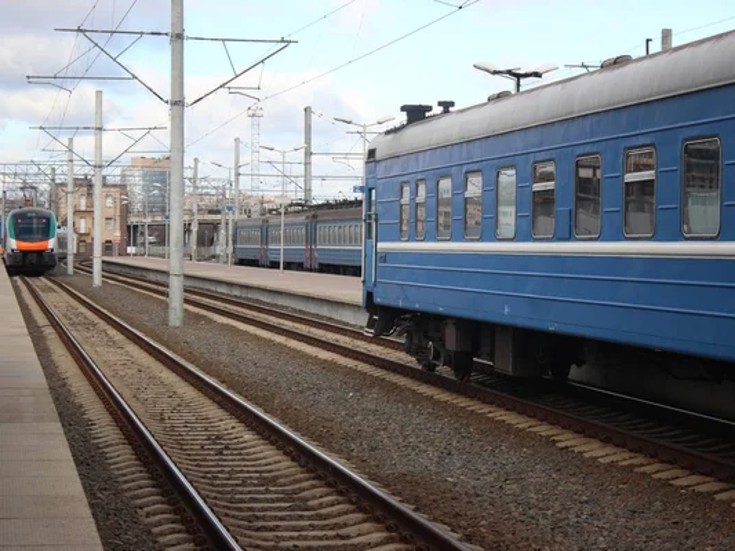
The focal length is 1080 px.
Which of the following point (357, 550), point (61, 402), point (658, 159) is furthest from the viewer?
point (61, 402)

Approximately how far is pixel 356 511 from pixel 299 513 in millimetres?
414

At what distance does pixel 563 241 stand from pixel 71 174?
4853 centimetres

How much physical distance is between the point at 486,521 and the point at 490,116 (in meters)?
5.93

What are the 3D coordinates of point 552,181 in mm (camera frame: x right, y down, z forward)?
(1849, -945, 10772)

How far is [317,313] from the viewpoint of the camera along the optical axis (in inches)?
1162

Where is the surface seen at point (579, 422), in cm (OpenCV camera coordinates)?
(208, 144, 1057)

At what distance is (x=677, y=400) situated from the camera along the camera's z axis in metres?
10.3

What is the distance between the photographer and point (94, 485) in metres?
8.73

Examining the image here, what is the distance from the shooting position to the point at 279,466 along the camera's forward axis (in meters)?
9.51

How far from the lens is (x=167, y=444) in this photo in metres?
10.6

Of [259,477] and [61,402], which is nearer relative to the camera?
[259,477]

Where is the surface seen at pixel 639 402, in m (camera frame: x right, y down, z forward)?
(2.93, 1.38, 11.62)

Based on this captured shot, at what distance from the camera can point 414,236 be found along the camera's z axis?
14117 millimetres

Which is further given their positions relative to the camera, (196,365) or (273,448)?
(196,365)

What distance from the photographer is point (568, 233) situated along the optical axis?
34.1ft

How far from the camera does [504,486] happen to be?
28.2ft

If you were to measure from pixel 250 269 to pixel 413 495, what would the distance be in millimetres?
51629

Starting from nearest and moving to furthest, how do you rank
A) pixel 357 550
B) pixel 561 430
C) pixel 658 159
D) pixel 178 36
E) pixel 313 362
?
pixel 357 550 < pixel 658 159 < pixel 561 430 < pixel 313 362 < pixel 178 36

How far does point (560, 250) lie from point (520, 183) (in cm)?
119

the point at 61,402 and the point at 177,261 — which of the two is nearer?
the point at 61,402

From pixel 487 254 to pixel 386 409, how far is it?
219 cm

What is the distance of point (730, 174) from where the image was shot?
7.96 metres
